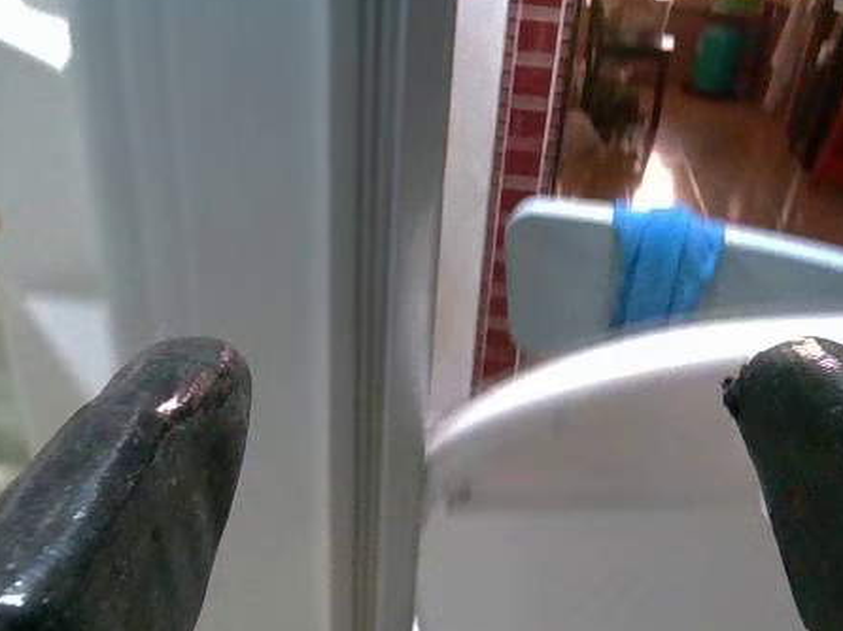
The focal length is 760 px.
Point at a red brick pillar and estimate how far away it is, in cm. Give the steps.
Location: (532, 42)
Endpoints: (498, 139), (558, 145)
Apparent size = √((558 - 498)² + (145 - 139)²) = 60 px
Physical size ≈ 7.4 cm
Depth = focal length · physical size / apparent size = 760 · 7.4 / 60 = 93.7 cm
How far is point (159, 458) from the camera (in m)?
0.070
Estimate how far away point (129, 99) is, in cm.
23.2
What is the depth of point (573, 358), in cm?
28.2
